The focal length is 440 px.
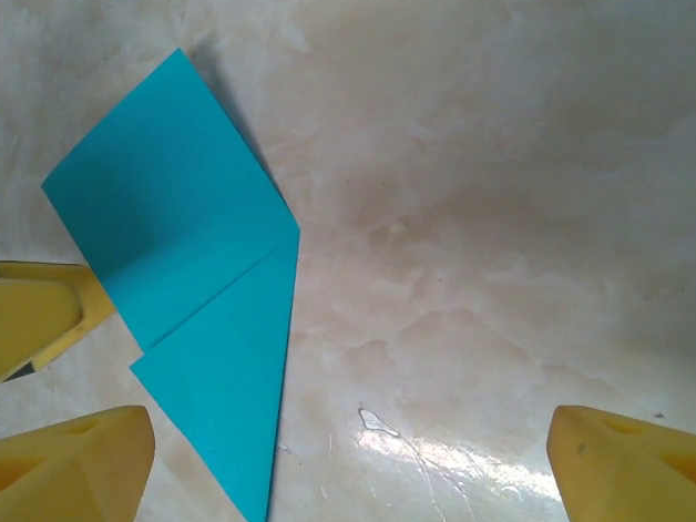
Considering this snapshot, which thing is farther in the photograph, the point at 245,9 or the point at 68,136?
the point at 68,136

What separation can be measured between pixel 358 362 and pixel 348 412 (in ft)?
0.068

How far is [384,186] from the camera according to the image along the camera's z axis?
5.96 inches

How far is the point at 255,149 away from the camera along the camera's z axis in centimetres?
18.6

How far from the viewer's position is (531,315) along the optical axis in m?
0.126

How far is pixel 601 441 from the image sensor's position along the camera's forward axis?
0.249 feet

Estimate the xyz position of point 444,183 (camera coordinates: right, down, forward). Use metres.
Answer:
(0.031, -0.025, 0.139)

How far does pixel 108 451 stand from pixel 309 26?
15.5 cm

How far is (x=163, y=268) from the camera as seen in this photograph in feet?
0.638

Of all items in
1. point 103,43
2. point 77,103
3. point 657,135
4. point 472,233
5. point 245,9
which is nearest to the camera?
point 657,135

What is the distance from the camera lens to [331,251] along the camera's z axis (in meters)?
0.166

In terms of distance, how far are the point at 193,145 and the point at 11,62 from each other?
0.253 metres

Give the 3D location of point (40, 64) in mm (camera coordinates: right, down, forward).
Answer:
(-213, -136, 301)

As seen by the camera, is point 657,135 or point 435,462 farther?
point 435,462

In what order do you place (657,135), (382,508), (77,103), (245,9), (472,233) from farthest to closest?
(77,103) → (245,9) → (382,508) → (472,233) → (657,135)

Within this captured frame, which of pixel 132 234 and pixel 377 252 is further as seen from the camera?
pixel 132 234

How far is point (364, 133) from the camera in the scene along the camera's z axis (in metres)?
0.155

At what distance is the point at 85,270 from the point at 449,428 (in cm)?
19.5

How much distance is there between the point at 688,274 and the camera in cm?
10.5

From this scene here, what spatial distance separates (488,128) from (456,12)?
38mm

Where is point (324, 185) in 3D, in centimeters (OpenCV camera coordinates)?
(-0.9, -2.9, 16.6)

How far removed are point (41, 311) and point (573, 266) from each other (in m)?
0.166

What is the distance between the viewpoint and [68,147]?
28.3cm
